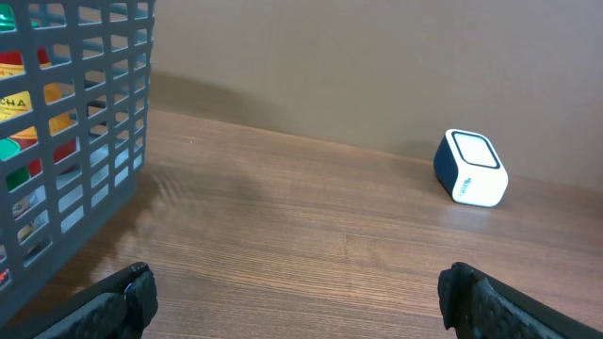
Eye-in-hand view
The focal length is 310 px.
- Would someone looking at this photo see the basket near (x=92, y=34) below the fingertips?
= no
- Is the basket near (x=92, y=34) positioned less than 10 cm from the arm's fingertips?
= no
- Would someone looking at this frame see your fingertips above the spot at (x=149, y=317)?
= yes
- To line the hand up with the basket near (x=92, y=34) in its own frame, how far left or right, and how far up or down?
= left 14.9 cm; up 6.4 cm
